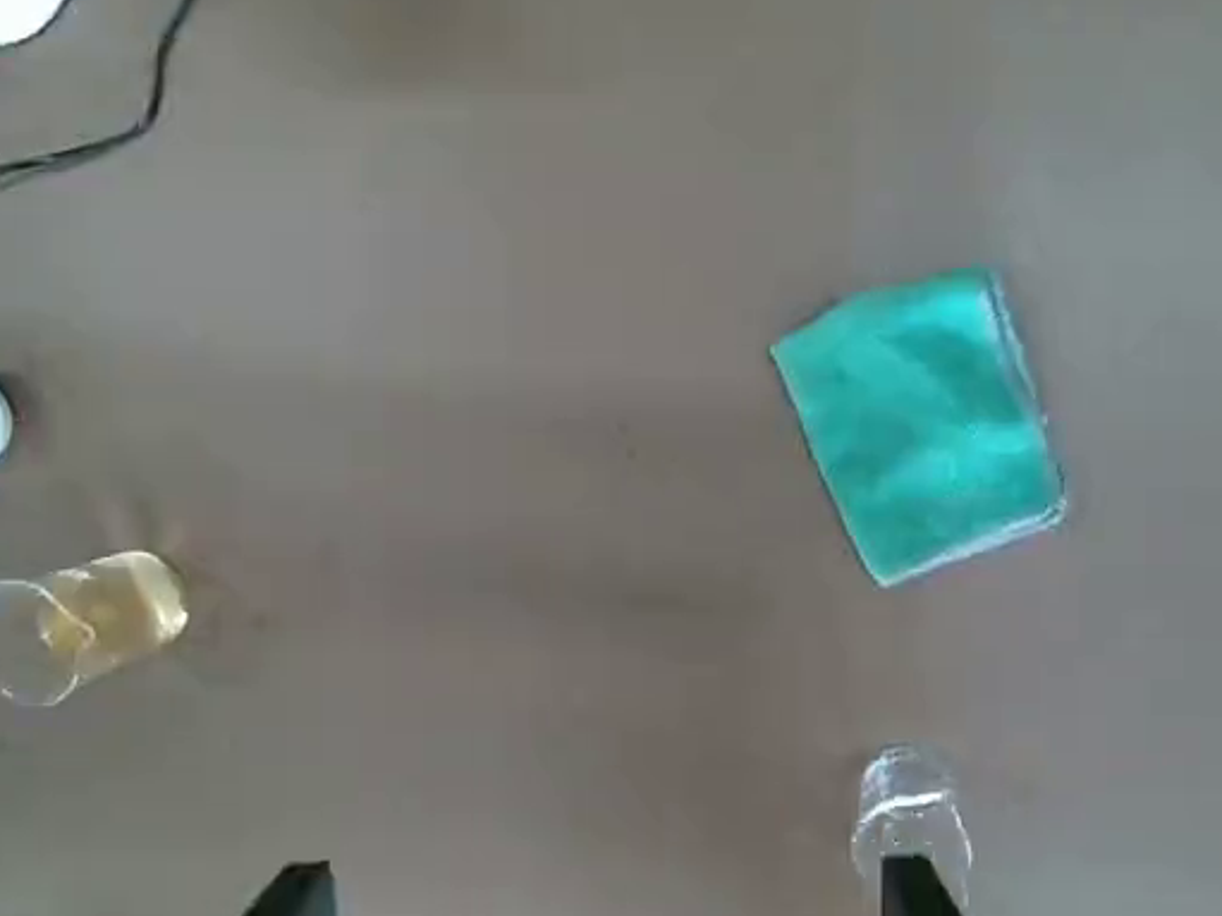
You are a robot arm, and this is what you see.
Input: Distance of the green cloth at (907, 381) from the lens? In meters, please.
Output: About 0.473 m
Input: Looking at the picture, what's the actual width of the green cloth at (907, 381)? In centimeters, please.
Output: About 11.4 cm
